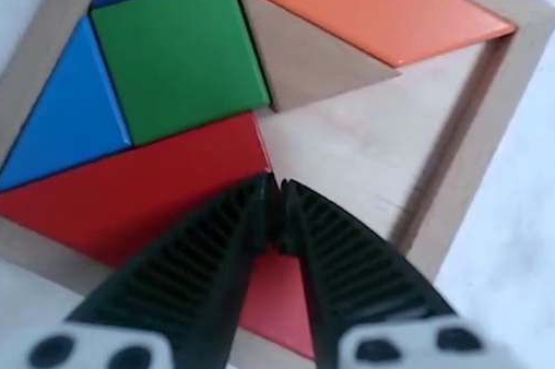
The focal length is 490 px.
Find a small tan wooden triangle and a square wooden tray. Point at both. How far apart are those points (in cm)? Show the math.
Small tan wooden triangle: at (310, 67), depth ≈ 13.8 cm
Square wooden tray: at (403, 159), depth ≈ 14.7 cm
Gap in the image plane ≈ 3.9 cm
Depth gap = 14.7 - 13.8 = 0.9 cm
Straight-line distance = √(gap in the image plane² + depth gap²) = √(3.9² + 0.9²) = 4.0 cm
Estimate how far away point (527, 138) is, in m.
0.155
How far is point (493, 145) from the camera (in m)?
0.143
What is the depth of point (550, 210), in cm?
15.5
